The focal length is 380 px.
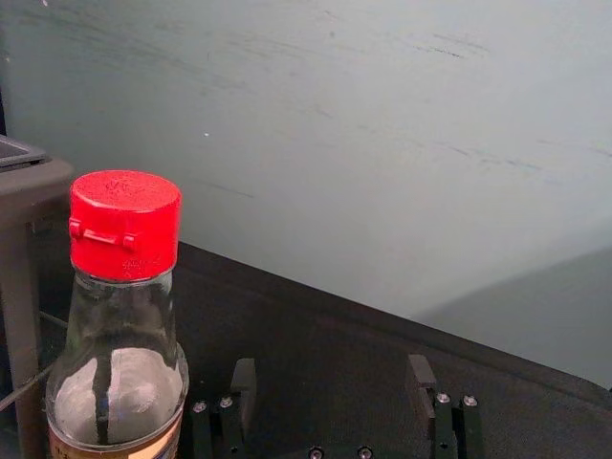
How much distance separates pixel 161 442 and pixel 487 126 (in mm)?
600

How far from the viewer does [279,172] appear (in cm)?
67.6

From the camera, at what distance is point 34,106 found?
73.4 cm

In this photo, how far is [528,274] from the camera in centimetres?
65.1

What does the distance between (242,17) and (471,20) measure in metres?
0.34

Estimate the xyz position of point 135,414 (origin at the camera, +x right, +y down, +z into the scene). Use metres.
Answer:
(-0.057, 0.062, 0.125)

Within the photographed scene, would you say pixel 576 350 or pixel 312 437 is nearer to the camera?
pixel 312 437

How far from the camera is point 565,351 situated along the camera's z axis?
2.268 ft

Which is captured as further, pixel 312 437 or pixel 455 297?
pixel 455 297

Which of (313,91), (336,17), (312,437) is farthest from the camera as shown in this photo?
(313,91)

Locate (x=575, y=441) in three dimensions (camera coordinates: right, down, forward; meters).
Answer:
(0.213, 0.167, 0.295)

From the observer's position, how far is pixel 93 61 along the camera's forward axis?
2.204 feet

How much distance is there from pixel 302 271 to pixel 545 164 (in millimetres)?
451

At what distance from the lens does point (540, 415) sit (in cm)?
30.9

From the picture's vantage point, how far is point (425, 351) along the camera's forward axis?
1.124 feet

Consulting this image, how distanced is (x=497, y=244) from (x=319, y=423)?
0.51m

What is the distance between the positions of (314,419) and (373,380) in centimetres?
6.5

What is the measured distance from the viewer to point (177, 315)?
0.32 m

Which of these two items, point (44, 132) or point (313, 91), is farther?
point (44, 132)

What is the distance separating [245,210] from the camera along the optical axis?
0.72 m

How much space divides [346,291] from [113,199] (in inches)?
26.32

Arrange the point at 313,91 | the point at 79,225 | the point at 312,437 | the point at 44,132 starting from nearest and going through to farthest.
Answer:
1. the point at 79,225
2. the point at 312,437
3. the point at 313,91
4. the point at 44,132

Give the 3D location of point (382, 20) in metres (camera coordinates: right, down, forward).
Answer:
(0.113, -0.311, 0.553)
